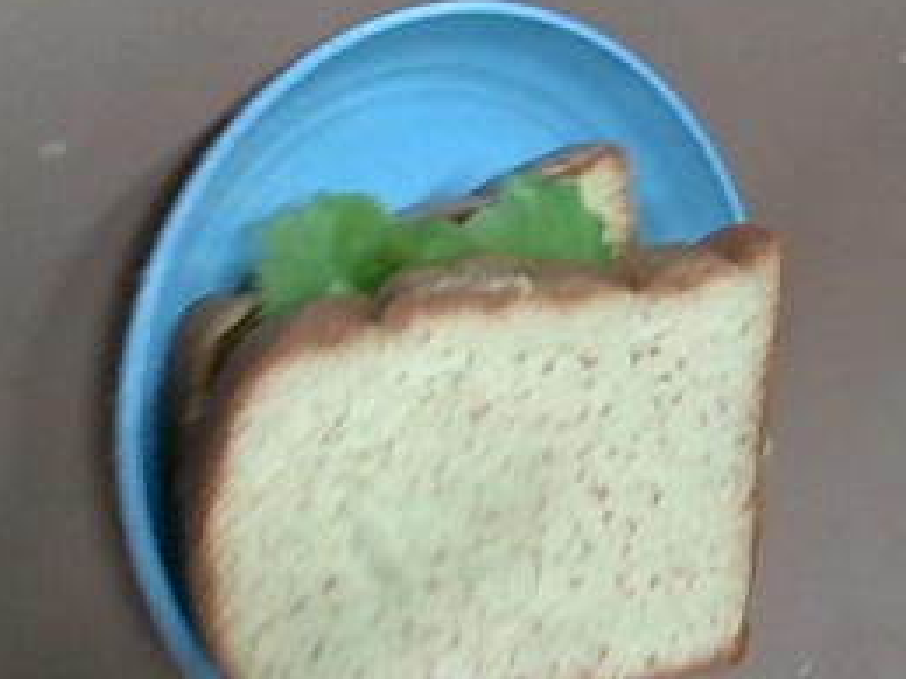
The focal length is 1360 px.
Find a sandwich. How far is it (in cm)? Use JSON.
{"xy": [473, 418], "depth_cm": 30.1}
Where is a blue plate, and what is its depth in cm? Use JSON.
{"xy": [411, 110], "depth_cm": 34.3}
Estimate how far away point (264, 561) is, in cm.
29.1
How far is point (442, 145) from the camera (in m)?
0.351
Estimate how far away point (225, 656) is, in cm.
29.4
